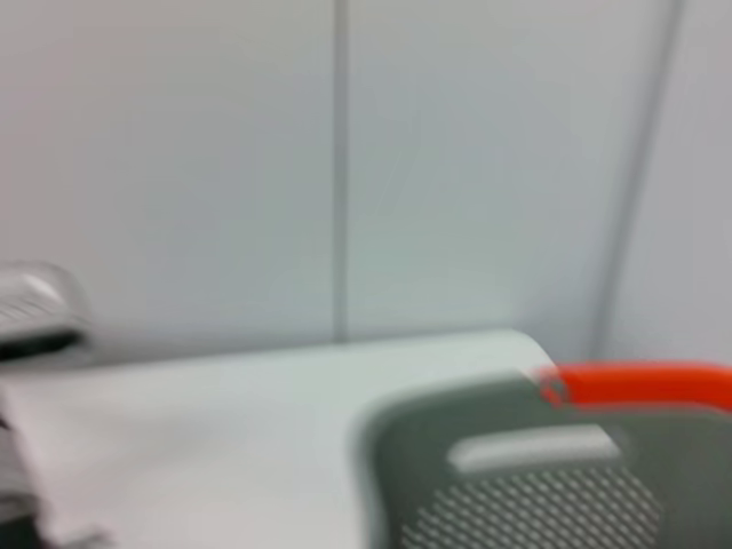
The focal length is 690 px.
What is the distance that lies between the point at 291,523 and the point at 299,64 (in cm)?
37.1

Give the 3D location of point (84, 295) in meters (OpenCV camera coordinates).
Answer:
(-0.280, 0.017, 0.677)

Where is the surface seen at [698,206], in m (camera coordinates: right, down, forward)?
(0.293, -0.065, 0.630)

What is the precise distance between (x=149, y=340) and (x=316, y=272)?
185mm

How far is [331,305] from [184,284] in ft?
0.49

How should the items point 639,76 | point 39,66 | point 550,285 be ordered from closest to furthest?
point 39,66, point 639,76, point 550,285

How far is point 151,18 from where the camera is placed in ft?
1.81

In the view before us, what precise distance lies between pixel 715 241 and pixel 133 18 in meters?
0.52

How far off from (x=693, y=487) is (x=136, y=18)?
52.3cm

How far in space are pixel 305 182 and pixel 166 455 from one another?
0.889ft

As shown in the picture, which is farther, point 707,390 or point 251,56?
point 251,56

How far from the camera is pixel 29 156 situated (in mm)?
596

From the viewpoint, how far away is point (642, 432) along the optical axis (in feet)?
1.38

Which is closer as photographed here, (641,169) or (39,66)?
(39,66)

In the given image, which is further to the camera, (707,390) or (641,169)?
(641,169)

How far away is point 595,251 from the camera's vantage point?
75.5 centimetres

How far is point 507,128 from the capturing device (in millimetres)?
659

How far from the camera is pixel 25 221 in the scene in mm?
627

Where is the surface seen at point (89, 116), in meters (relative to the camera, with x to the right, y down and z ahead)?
(-0.236, -0.136, 0.584)

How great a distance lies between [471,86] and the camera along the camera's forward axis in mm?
630

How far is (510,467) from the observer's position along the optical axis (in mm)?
414

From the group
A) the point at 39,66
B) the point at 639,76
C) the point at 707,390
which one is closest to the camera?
the point at 707,390

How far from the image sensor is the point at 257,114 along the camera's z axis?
1.995 feet
